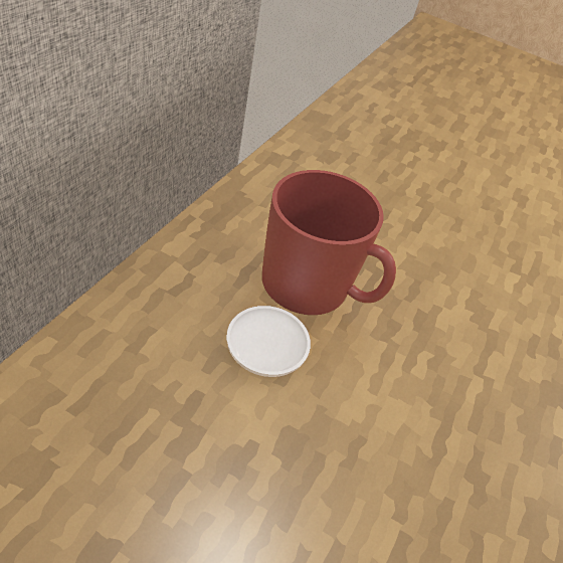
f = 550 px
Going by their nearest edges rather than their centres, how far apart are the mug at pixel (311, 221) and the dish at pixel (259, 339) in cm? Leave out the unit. 1.1
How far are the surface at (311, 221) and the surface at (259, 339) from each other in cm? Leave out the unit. 12.7
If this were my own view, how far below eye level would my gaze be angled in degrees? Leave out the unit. 46
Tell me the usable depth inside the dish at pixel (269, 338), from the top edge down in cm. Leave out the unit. 0.9
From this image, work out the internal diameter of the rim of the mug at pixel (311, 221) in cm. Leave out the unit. 8.5
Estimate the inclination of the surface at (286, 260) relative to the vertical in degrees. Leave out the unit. 3
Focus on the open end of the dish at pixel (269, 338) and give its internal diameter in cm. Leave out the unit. 6.3
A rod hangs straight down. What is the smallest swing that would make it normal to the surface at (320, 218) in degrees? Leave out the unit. 86
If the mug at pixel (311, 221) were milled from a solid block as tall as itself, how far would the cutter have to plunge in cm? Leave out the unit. 9.0
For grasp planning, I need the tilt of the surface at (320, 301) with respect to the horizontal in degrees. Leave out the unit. 86
